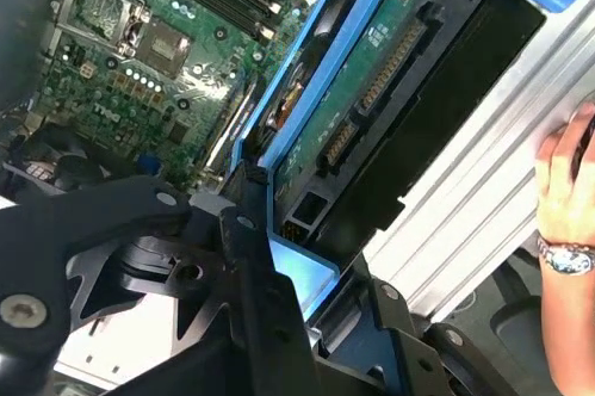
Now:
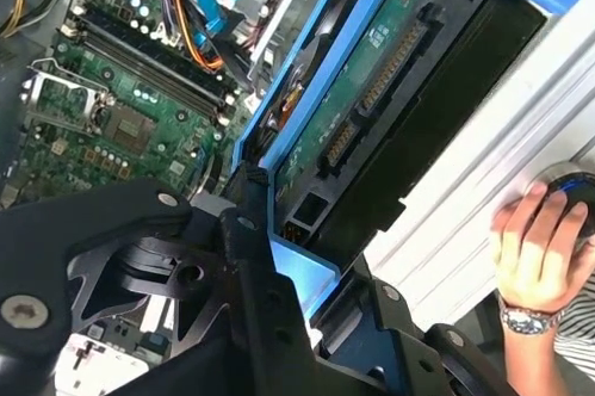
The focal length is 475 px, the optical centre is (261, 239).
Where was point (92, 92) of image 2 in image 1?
[127, 5]
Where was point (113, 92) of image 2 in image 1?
[149, 6]
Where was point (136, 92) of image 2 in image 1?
[174, 4]
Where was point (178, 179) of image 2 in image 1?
[213, 106]
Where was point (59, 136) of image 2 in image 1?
[87, 59]
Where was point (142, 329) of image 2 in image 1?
hidden
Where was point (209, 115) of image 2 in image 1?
[250, 30]
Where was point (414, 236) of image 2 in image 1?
[454, 172]
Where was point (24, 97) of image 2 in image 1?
[56, 6]
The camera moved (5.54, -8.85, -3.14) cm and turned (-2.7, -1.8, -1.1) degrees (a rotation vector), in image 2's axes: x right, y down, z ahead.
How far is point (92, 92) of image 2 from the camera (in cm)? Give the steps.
In image 1: (127, 5)
Lens distortion: small
Without the rotation = (127, 5) rotated by (2.7, 1.8, 1.1) degrees = (145, -24)
Shift in y = -24 - 92 = -116 px
Pixels from centre = -24 - 239 = -263 px
Depth = (focal length · move down - pixels from centre · move ahead) / shift = (475 · (-8.85) - (-263) · (-3.14)) / (-116) = (-4203.75 - 825.82) / (-116) = -5029.57 / (-116) = 43.4 cm
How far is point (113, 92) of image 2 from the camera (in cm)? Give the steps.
In image 1: (149, 6)
Lens distortion: small
Without the rotation = (149, 6) rotated by (2.7, 1.8, 1.1) degrees = (167, -23)
Shift in y = -23 - 92 = -115 px
Pixels from centre = -23 - 239 = -262 px
Depth = (focal length · move down - pixels from centre · move ahead) / shift = (475 · (-8.85) - (-262) · (-3.14)) / (-115) = (-4203.75 - 822.68) / (-115) = -5026.43 / (-115) = 43.7 cm
